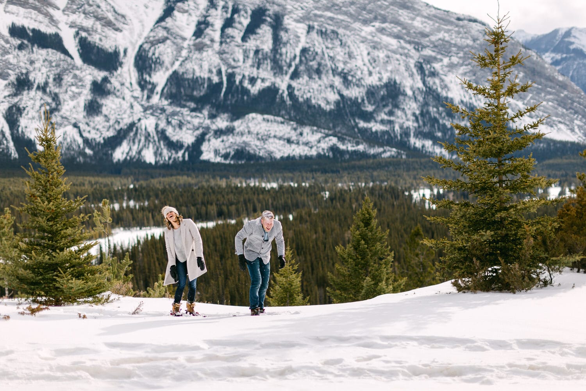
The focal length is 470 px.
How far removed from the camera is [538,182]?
44.2 ft

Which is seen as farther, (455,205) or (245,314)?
(455,205)

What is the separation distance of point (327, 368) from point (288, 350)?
2.90 ft

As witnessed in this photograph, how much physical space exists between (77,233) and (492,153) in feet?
40.3

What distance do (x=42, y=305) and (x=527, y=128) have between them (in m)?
14.7

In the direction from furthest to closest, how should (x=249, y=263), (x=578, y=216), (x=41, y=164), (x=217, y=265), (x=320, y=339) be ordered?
(x=217, y=265), (x=578, y=216), (x=41, y=164), (x=249, y=263), (x=320, y=339)

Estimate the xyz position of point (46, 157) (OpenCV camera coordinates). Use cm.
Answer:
(-703, -107, 1334)

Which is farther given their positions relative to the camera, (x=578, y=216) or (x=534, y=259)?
(x=578, y=216)

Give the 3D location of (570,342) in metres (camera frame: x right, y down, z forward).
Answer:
(4.40, 2.34, 7.45)

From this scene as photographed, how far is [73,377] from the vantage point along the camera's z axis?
645 centimetres

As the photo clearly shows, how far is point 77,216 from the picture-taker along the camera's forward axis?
13.6 metres

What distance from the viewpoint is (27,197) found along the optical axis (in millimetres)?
13188

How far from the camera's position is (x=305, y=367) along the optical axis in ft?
22.2

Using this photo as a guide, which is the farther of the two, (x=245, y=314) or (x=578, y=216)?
(x=578, y=216)

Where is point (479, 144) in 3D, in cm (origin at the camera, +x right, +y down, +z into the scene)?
(560, -153, 1405)

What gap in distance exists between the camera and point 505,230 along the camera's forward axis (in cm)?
1346

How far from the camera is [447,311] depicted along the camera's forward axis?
33.0ft

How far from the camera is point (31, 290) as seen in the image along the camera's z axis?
42.1ft

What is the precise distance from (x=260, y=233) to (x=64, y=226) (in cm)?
626

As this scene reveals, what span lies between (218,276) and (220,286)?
7653 mm

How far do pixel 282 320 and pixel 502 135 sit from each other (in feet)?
29.4

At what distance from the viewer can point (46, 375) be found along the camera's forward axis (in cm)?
648

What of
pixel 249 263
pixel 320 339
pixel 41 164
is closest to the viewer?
pixel 320 339
